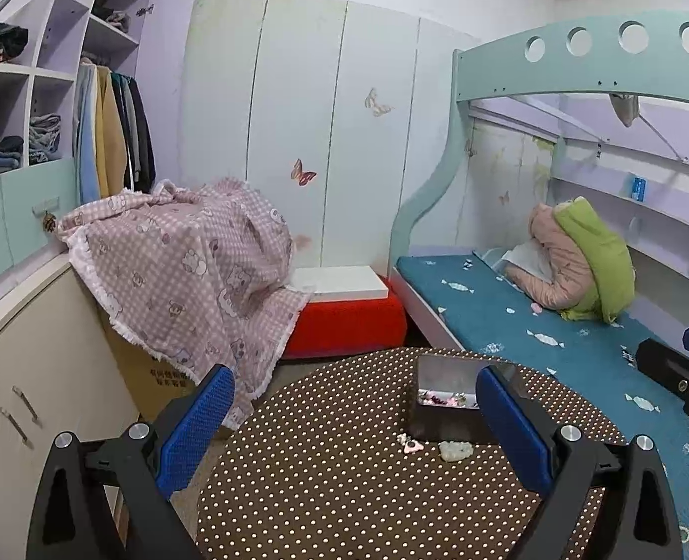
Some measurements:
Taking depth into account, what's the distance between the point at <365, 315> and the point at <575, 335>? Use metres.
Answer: Approx. 0.966m
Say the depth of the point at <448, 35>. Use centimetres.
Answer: Approx. 121.3cm
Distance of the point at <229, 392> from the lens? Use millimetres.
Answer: Approx. 108mm
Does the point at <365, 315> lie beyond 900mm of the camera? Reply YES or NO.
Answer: YES
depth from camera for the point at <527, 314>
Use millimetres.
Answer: Approx. 1183mm
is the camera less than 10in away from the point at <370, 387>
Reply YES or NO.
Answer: NO
